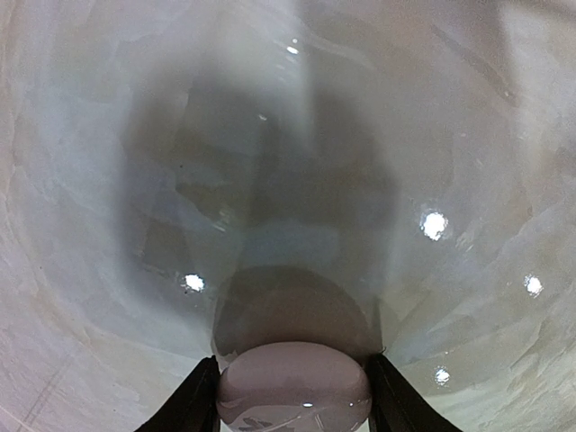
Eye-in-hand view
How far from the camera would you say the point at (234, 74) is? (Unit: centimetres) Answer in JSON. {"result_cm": 5.8}
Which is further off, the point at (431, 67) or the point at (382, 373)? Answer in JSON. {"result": "point at (382, 373)"}
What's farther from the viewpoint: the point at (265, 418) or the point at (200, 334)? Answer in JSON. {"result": "point at (200, 334)"}
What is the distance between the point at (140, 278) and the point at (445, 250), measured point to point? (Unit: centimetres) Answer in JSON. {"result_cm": 8.7}
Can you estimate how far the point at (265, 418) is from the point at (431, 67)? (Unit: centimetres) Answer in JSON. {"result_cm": 9.4}
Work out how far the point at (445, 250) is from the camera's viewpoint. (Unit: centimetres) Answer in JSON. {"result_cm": 7.2}
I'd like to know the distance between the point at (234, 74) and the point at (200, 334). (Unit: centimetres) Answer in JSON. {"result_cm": 7.9}
